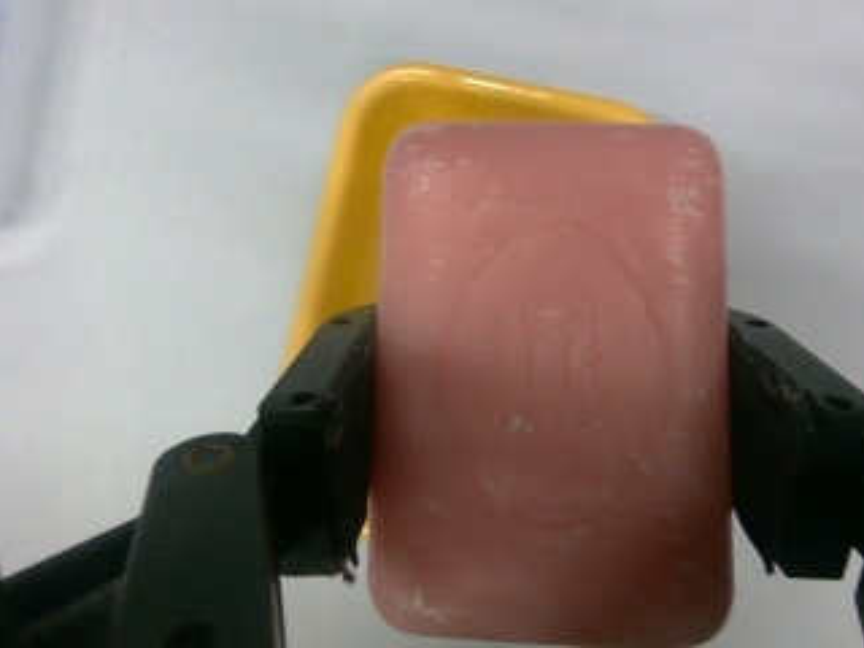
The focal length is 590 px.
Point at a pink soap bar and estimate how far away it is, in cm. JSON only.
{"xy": [552, 463], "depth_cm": 7.1}
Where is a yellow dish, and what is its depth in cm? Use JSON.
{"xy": [417, 93], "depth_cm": 15.9}
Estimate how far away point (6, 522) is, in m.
0.20
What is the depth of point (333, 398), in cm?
6.8
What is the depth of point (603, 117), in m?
0.15
